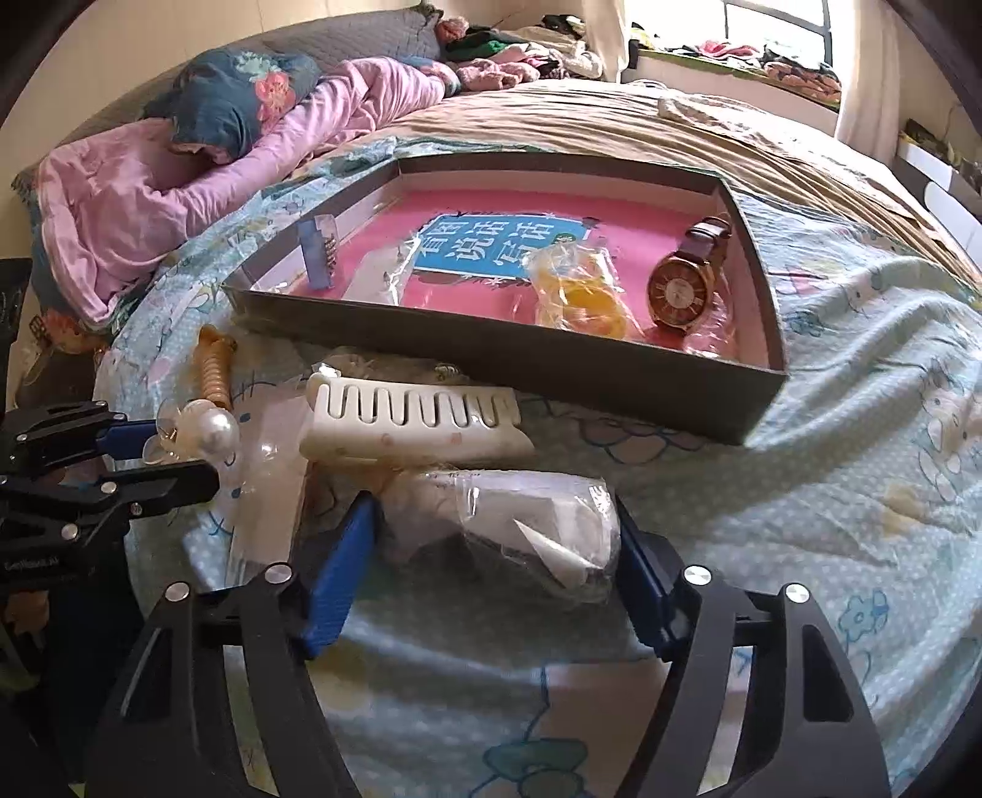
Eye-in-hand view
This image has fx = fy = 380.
<question>If the watch were shoved to the left across the picture, would it head toward the middle or the edge?</question>
<answer>The middle</answer>
<question>Scanning the photo from the right edge inward, does the watch show up later than the white comb-like clip?</question>
<answer>No</answer>
